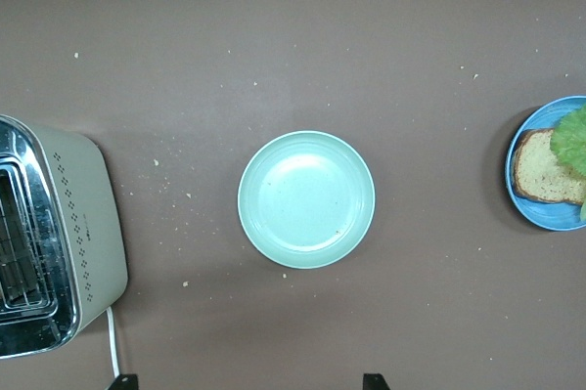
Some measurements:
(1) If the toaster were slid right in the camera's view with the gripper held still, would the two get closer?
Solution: yes
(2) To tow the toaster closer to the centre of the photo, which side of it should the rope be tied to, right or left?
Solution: right
